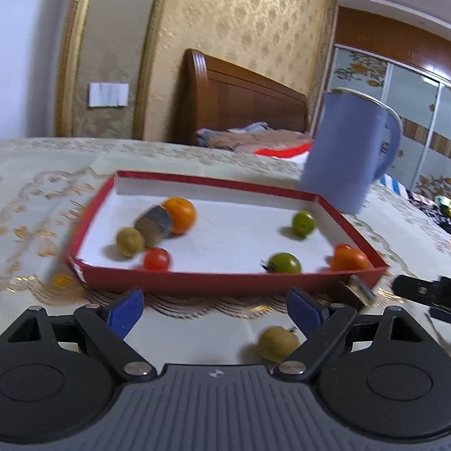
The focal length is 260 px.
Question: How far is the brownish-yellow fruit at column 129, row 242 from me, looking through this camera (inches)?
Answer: Approximately 9.1 inches.

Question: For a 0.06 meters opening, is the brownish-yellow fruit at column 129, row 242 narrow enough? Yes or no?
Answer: Yes

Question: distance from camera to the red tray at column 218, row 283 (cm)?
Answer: 20.5 centimeters, roughly.

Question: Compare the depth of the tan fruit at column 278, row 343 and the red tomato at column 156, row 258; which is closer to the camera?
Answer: That's the tan fruit.

